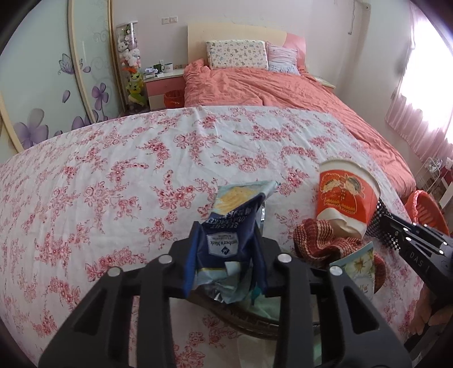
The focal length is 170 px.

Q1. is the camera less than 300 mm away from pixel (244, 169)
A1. yes

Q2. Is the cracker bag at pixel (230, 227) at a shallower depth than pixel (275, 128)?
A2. yes

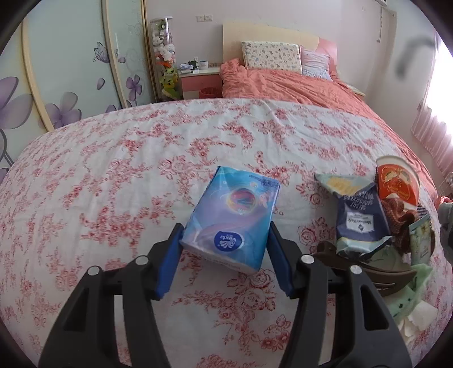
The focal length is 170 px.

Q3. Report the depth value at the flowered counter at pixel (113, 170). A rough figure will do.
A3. 188 mm

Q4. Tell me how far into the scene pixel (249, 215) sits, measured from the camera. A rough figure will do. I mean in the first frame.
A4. 109 mm

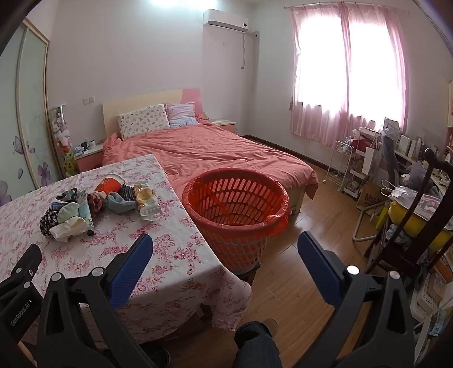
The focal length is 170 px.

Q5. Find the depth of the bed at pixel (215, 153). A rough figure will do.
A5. 1385 mm

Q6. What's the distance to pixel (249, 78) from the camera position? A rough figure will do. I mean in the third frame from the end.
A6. 1299 mm

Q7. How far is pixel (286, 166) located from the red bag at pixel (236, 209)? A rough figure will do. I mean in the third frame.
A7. 699 mm

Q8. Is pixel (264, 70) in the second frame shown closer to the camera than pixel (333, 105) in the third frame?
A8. yes

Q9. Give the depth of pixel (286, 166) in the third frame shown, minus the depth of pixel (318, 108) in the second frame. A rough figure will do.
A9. 850 mm

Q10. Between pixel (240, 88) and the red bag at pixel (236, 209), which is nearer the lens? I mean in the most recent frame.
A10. the red bag at pixel (236, 209)

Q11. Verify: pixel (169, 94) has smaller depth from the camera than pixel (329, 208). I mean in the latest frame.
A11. no

